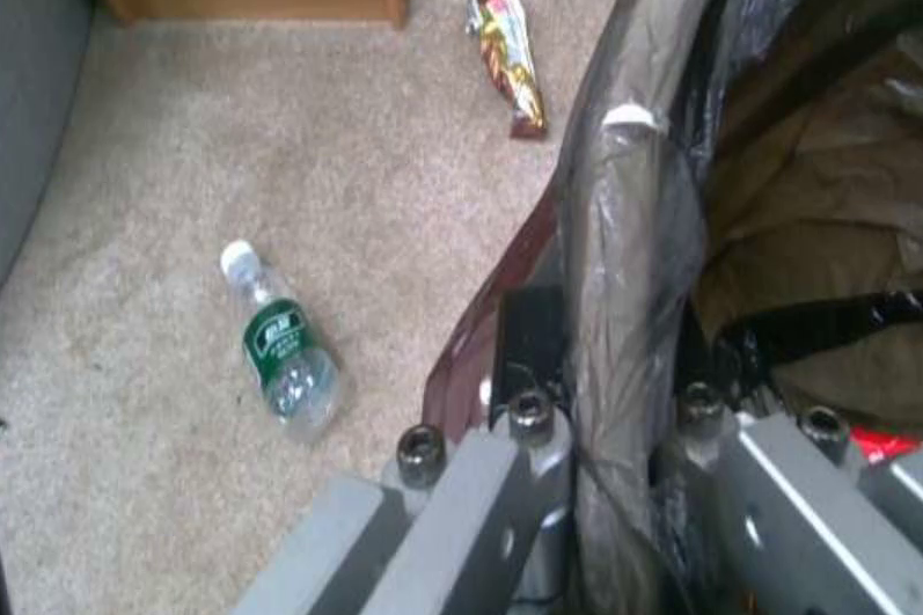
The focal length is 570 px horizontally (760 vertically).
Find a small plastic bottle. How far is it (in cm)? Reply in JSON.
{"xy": [298, 375], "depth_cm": 52.0}
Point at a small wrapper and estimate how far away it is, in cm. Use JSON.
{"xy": [498, 22], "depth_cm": 74.0}
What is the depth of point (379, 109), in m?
0.725
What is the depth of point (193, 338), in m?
0.602
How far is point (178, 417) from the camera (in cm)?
56.5
